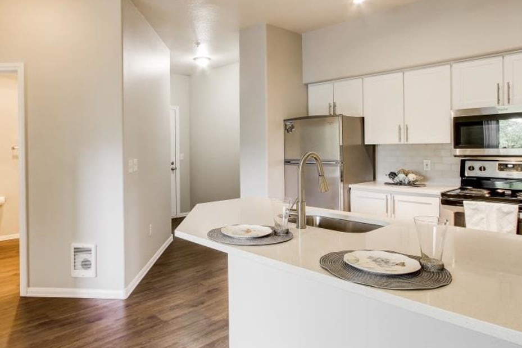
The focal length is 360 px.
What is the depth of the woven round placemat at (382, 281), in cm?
102.8
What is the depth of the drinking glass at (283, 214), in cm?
163.0
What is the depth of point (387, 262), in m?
1.139
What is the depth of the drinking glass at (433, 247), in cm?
112.8
